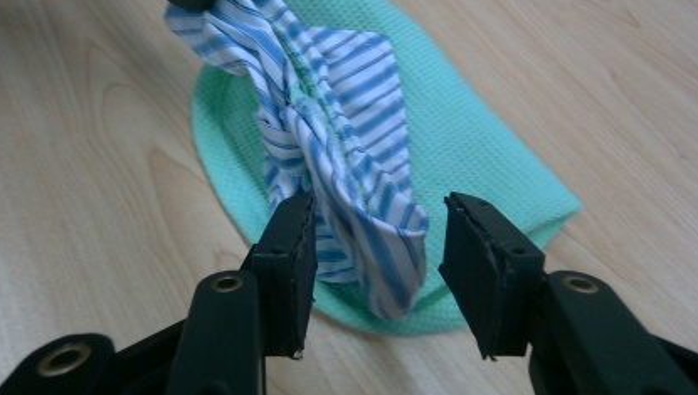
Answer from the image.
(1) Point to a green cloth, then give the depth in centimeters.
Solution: (466, 138), 15.4cm
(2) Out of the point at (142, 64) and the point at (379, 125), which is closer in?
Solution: Pretty sure it's the point at (379, 125).
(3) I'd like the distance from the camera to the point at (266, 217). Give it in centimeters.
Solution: It's about 14.6cm away.
